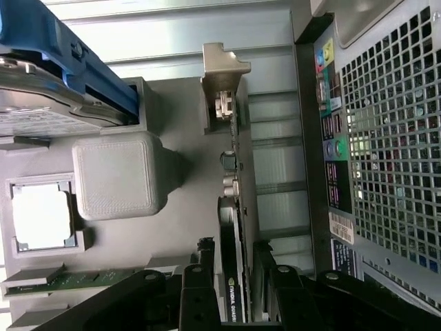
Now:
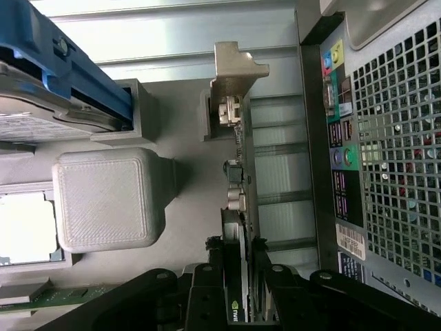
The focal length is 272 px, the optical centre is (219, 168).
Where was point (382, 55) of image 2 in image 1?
[365, 53]
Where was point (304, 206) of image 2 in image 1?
[299, 196]
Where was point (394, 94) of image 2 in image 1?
[375, 87]
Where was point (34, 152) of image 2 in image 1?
[48, 146]
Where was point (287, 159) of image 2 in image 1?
[284, 152]
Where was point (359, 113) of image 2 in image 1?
[347, 106]
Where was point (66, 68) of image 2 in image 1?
[81, 68]
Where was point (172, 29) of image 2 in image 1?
[176, 30]
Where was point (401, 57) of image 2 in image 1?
[380, 54]
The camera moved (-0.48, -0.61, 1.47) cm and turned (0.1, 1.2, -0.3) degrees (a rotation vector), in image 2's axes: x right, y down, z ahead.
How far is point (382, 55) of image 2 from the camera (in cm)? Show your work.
In image 1: (365, 53)
Lens distortion: small
Without the rotation = (365, 53) rotated by (-0.1, -1.2, 0.3) degrees = (358, 56)
Shift in x = 358 − 382 = -24 px
Pixels from centre = 358 − 219 = 139 px
Depth = (focal length × move right − pixels from centre × move ahead) / shift = (272 × (-0.48) − 139 × 1.47) / (-24) = (-130.56 − 204.33) / (-24) = -334.89 / (-24) = 14.0 cm
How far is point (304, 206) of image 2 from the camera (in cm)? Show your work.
In image 1: (299, 196)
Lens distortion: small
Without the rotation = (299, 196) rotated by (-0.1, -1.2, 0.3) degrees = (293, 197)
Shift in x = 293 − 304 = -11 px
Pixels from centre = 293 − 219 = 74 px
Depth = (focal length × move right − pixels from centre × move ahead) / shift = (272 × (-0.48) − 74 × 1.47) / (-11) = (-130.56 − 108.78) / (-11) = -239.34 / (-11) = 21.8 cm
